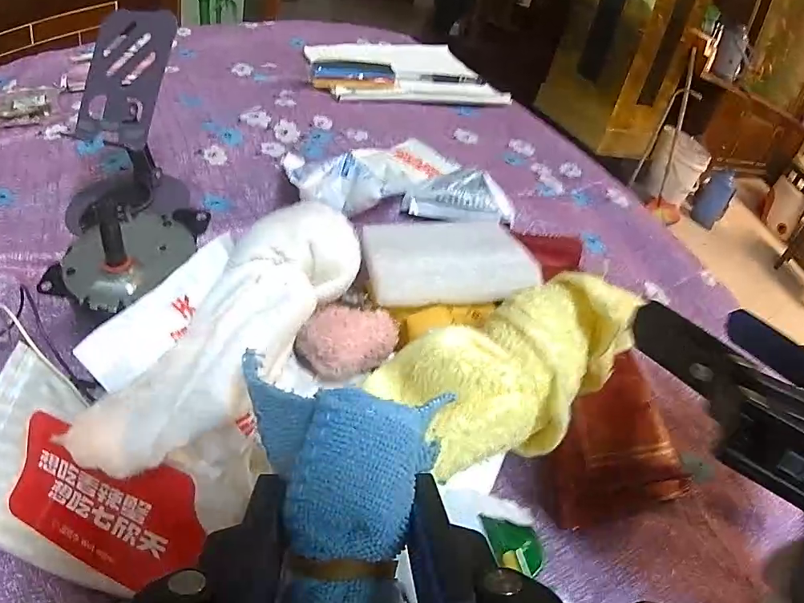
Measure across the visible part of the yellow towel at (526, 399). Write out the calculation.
Actual span ≈ 5.5 cm
Endpoints: (489, 314), (549, 451)
Span in pixels = sqrt((549 - 489)^2 + (451 - 314)^2) = 150 px
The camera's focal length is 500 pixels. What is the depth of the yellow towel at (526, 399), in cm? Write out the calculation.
Distance = focal length * actual span / span in pixels = 500 * 5.5 / 150 = 18.3 cm
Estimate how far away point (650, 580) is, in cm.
17.1
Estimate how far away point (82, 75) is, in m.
0.386
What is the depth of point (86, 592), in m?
0.145
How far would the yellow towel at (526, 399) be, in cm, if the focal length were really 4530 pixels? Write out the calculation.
Distance = focal length * actual span / span in pixels = 4530 * 5.5 / 150 = 166.1 cm
